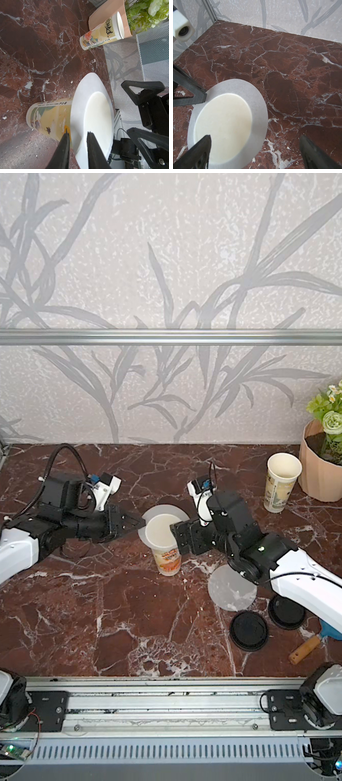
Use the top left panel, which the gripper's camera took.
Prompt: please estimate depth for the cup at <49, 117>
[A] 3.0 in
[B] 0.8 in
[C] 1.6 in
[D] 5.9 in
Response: D

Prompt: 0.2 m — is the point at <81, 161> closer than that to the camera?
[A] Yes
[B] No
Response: A

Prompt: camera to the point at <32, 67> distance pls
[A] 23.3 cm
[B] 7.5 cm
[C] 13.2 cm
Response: A

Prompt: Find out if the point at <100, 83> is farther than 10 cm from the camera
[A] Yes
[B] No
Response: A

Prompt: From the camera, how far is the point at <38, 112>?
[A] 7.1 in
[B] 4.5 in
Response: A

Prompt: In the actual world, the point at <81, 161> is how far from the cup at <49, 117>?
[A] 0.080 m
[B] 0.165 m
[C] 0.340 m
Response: A

